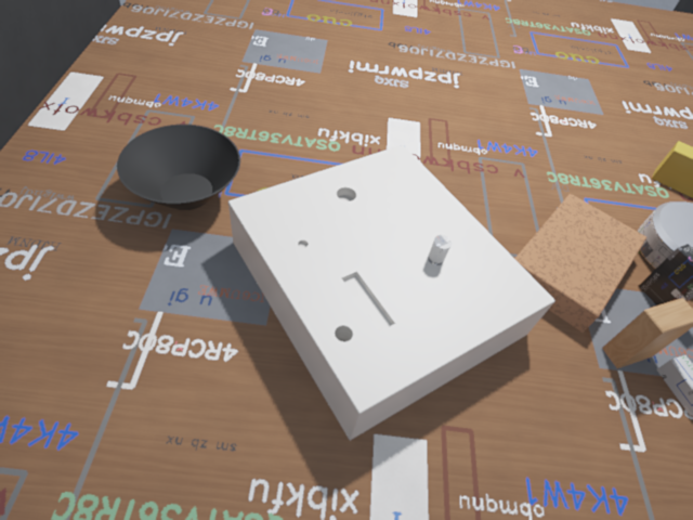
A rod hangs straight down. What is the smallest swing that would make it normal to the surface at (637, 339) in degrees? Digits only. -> 90
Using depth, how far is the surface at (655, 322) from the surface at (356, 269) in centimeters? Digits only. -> 21.6
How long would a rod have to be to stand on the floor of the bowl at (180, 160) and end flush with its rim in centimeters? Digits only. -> 3.6
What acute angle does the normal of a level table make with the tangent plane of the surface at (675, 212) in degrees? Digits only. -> 90
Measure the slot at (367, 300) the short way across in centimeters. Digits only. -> 1.4
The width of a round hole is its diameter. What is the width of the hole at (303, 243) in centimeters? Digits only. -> 0.8
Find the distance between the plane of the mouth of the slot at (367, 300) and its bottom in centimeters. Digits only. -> 0.5
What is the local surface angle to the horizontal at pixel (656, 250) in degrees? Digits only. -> 90
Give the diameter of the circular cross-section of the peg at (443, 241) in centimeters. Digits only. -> 1.3
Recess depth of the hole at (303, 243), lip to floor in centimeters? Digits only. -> 0.4
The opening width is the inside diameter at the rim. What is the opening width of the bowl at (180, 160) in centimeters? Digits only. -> 10.0
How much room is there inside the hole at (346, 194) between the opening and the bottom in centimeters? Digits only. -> 1.0
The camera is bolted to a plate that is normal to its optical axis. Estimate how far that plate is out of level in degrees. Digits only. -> 38
